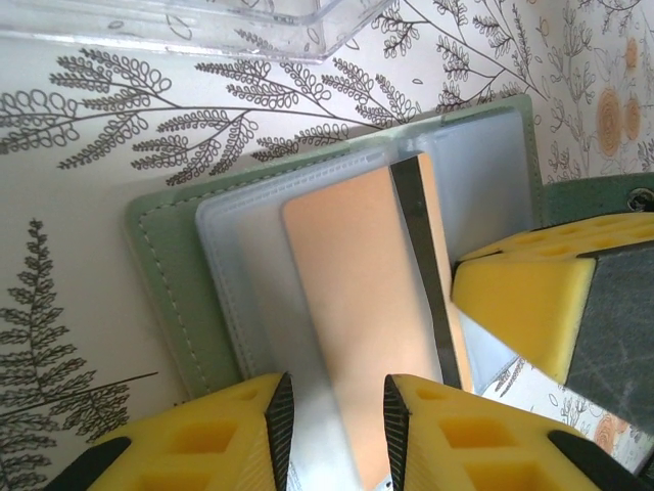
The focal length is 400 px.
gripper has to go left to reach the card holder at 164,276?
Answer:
yes
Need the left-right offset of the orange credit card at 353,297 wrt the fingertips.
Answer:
Just about 0.4cm to the right.
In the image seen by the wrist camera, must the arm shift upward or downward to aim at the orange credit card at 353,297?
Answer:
Looks like up.
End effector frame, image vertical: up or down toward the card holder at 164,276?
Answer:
Looks like up.
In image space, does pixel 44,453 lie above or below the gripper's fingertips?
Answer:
In the image, pixel 44,453 is below the gripper's fingertips.
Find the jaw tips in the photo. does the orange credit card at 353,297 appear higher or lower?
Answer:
In the photo, the orange credit card at 353,297 appears higher than the jaw tips.
